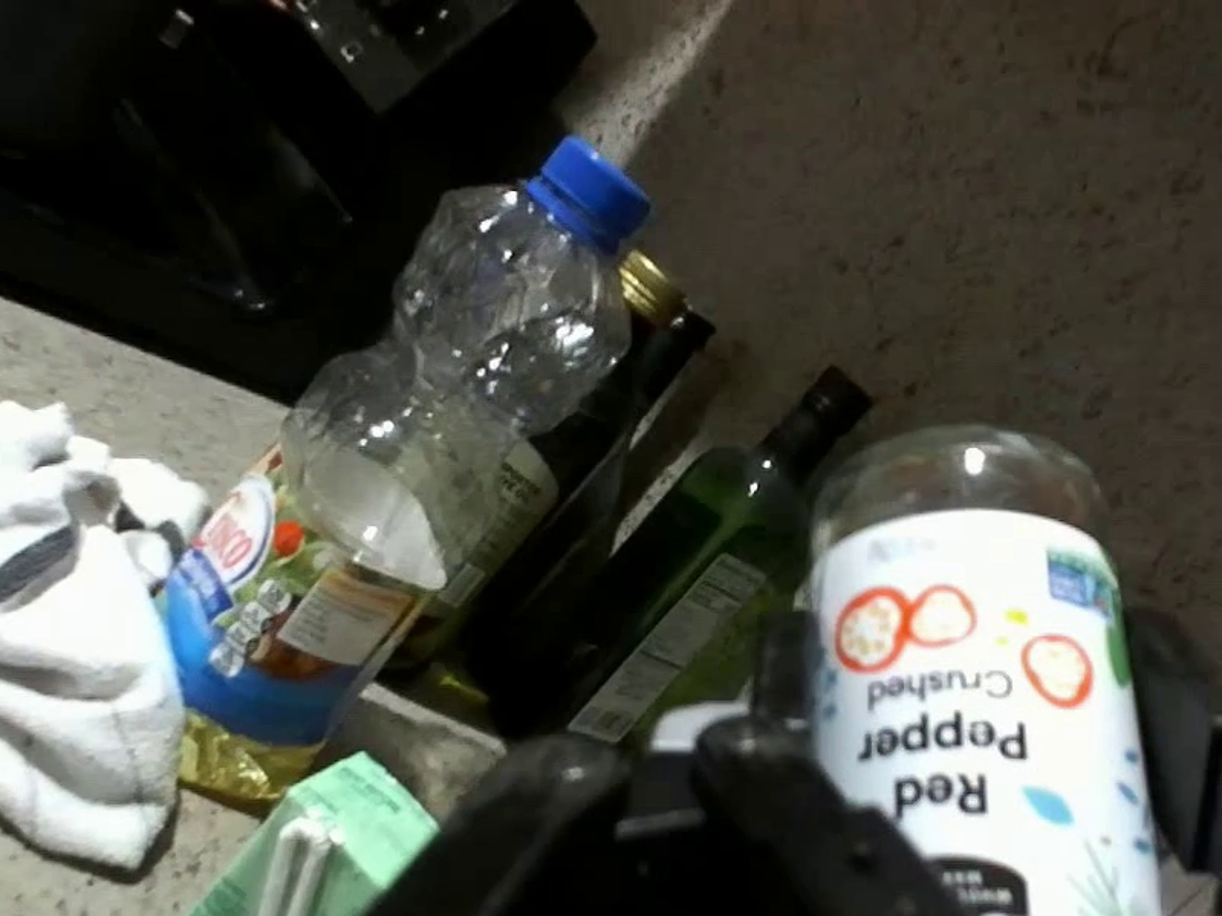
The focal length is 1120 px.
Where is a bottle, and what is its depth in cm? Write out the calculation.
Location: (340, 537)
Edge pixels: (300, 400), (485, 536)
Span in the image = √((485 - 300)² + (536 - 400)²) = 230 px
Physical span ≈ 9.0 cm
Distance = focal length × physical span / span in the image = 1120 × 9.0 / 230 = 43.8 cm
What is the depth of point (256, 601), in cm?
41.3
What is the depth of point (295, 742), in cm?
44.8
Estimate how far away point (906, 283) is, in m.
0.674
